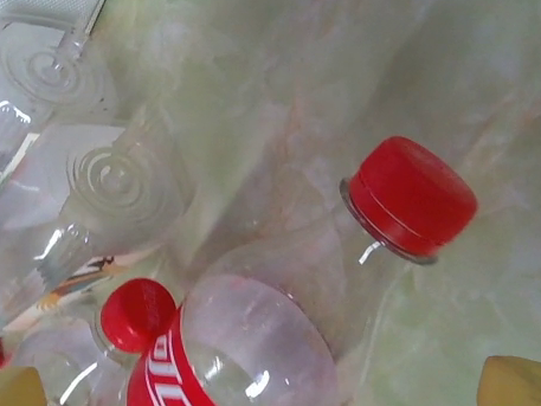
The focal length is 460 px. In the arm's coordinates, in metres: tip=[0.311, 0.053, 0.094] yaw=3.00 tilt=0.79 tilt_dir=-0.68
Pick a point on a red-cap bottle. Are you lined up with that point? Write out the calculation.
Red-cap bottle: pixel (271, 347)
Spot straight below the gripper: (418, 299)
Offset right in the image ~ -0.029 m
Offset up in the image ~ -0.010 m
Image right, in the arm's axes = (cos(yaw), sin(yaw)) = (cos(3.00), sin(3.00)) = (-0.990, 0.141)
Image up, in the arm's axes = (-sin(yaw), cos(yaw)) = (-0.141, -0.990)
Move = offset right * image right + offset up * image up = -0.029 * (-0.990, 0.141) + (-0.010) * (-0.141, -0.990) = (0.030, 0.006) m
Goal = tip + move = (0.311, 0.053) + (0.030, 0.006) = (0.341, 0.059) m
Length of the move = sqrt(0.030**2 + 0.006**2) = 0.031 m
Lined up (within 0.02 m)? 0.031 >= 0.02, so no
